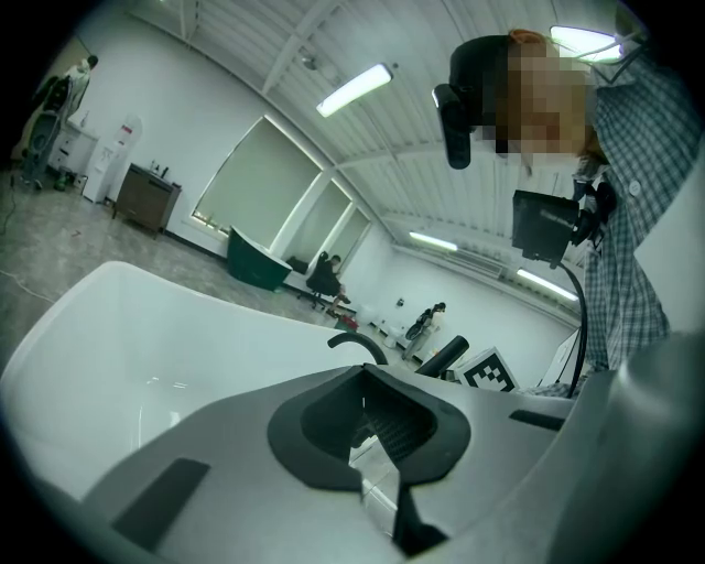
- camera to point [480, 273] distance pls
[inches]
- ~137.1 in
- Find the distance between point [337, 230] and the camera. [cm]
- ~400.6 cm
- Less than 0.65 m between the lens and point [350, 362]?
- no
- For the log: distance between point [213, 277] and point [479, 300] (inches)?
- ~213.1 in
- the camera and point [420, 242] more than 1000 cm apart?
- no
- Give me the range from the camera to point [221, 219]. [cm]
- ~245.9 cm
